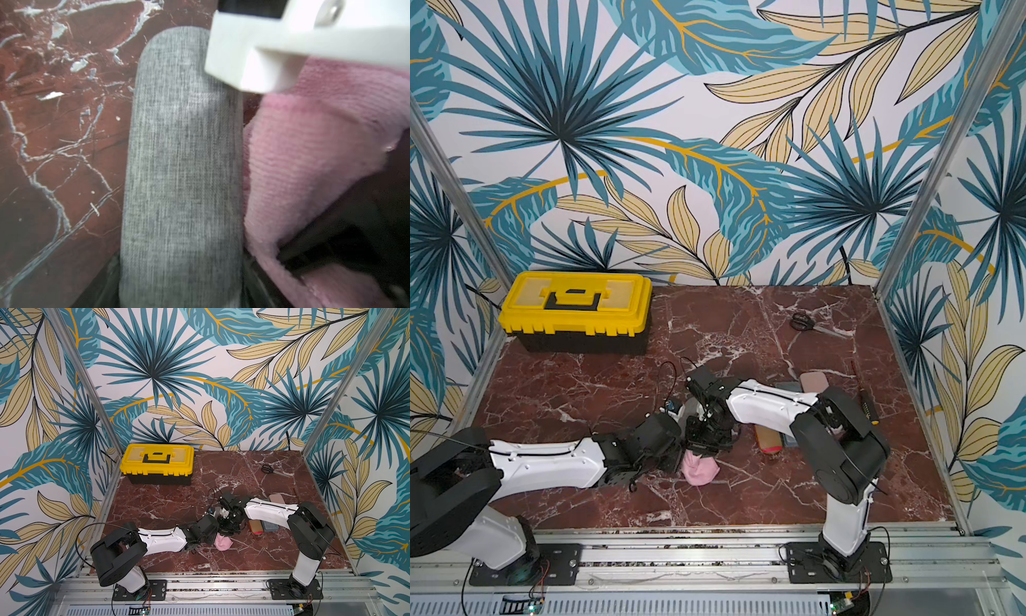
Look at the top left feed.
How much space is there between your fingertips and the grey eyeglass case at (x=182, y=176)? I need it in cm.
4.2
